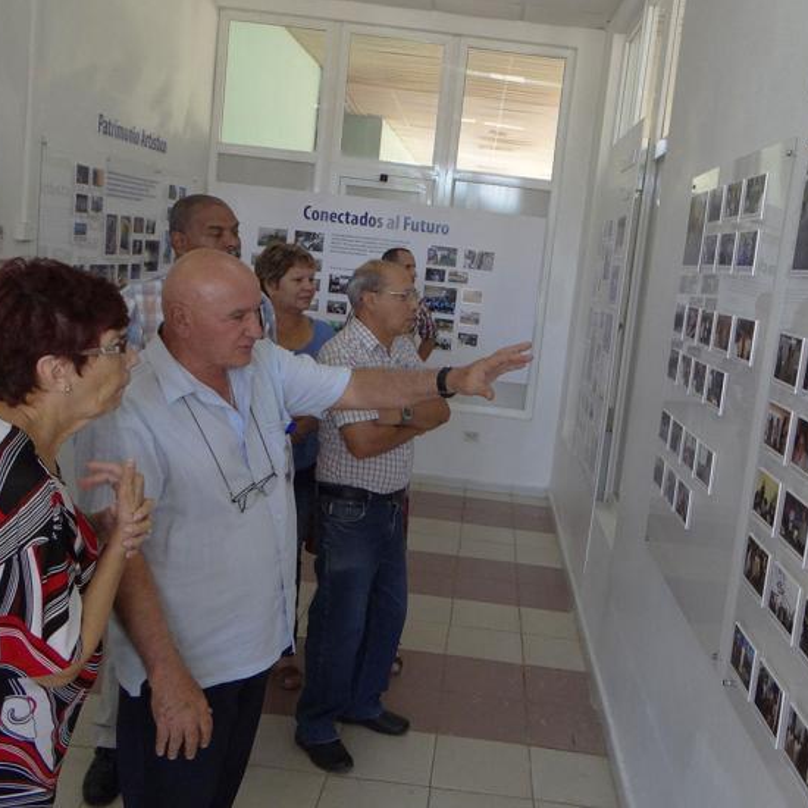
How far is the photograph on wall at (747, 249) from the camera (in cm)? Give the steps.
Endpoints: (749, 230), (743, 270)
True span ≈ 9.5 cm
Span in the image = √((749 - 743)² + (270 - 230)²) = 40 px
Focal length ≈ 860 px
Depth = focal length · true span / span in the image = 860 · 9.5 / 40 = 204.2 cm
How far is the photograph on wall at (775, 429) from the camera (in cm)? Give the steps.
Endpoints: (780, 406), (773, 451)
True span ≈ 9.0 cm
Span in the image = √((780 - 773)² + (451 - 406)²) = 46 px
Depth = focal length · true span / span in the image = 860 · 9.0 / 46 = 168.3 cm
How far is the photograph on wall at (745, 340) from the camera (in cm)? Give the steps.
Endpoints: (746, 319), (741, 360)
True span ≈ 9.7 cm
Span in the image = √((746 - 741)² + (360 - 319)²) = 41 px
Depth = focal length · true span / span in the image = 860 · 9.7 / 41 = 203.5 cm
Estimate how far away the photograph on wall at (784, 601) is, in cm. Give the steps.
Endpoints: (773, 562), (791, 640)
True span ≈ 15.0 cm
Span in the image = √((791 - 773)² + (640 - 562)²) = 80 px
Depth = focal length · true span / span in the image = 860 · 15.0 / 80 = 161.2 cm
